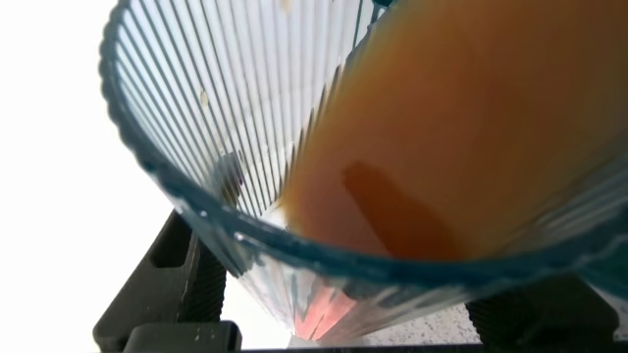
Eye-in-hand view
pixel 550,301 range from camera (inches)	2.6
pixel 571,327 depth value (inches)	2.6
depth reading for pixel 515,321 (inches)	2.8
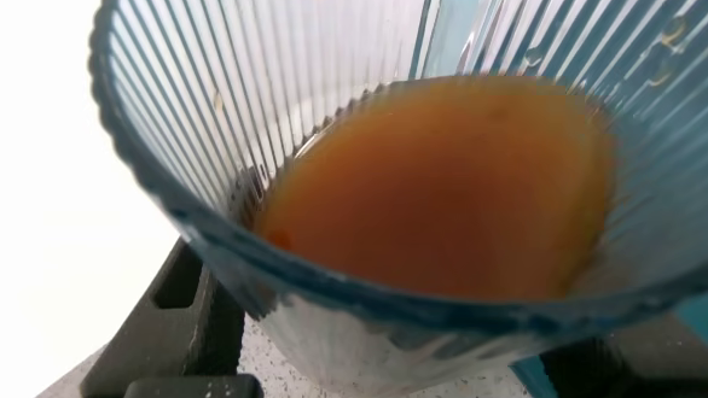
pixel 74,281 range from camera (inches)	12.6
pixel 23,212 depth value (inches)	10.5
depth reading for pixel 688,393 (inches)	2.6
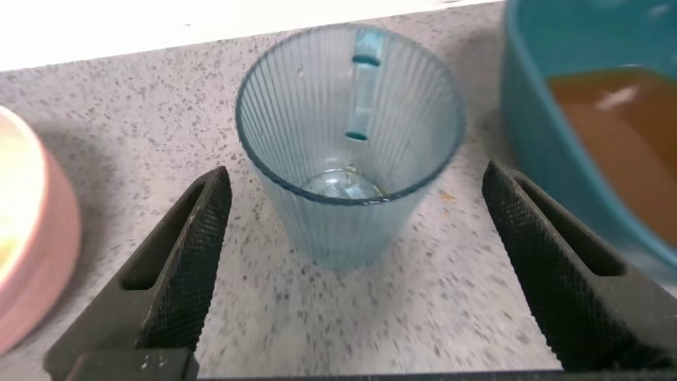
pixel 340,62 range from camera (inches)	6.4
pixel 331,34 depth value (inches)	5.9
depth reading for pixel 172,28 (inches)	11.3
